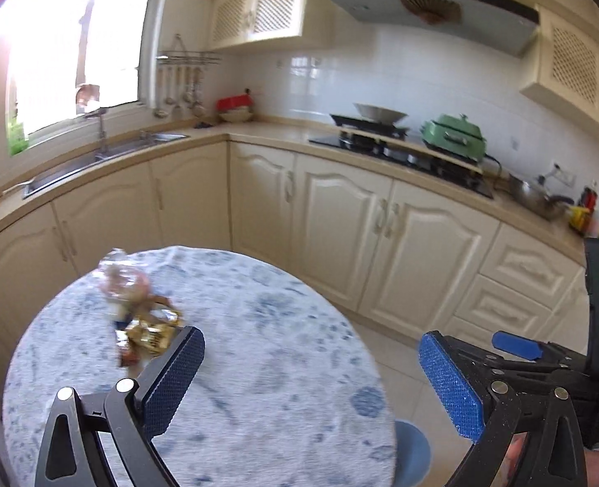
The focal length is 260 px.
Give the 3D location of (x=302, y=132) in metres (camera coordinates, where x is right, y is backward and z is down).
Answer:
(0.013, -1.288, -0.585)

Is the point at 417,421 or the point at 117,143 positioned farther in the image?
the point at 117,143

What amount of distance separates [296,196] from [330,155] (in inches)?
9.84

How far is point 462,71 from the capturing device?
92.9 centimetres

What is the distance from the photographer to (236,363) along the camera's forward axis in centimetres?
28.1

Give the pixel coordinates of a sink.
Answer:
(103, 158)

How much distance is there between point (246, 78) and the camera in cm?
157.5

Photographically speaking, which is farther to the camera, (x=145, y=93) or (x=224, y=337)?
(x=145, y=93)

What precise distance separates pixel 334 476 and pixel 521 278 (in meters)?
0.992

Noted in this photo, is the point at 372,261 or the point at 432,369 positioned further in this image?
the point at 372,261

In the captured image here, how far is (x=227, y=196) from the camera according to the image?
1.310m

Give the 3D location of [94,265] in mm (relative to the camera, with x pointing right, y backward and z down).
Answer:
(-767, -750, 66)

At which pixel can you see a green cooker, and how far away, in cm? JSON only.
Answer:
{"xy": [454, 135], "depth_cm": 75.4}

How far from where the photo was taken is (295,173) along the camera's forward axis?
107.7 cm

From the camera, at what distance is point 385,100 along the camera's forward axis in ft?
4.041

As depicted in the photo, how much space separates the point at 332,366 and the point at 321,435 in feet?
0.298

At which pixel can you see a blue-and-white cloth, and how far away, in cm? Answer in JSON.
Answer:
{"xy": [268, 361], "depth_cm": 28.8}

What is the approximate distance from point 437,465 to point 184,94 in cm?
228.7

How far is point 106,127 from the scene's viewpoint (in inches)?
39.78

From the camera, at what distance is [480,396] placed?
0.194 ft
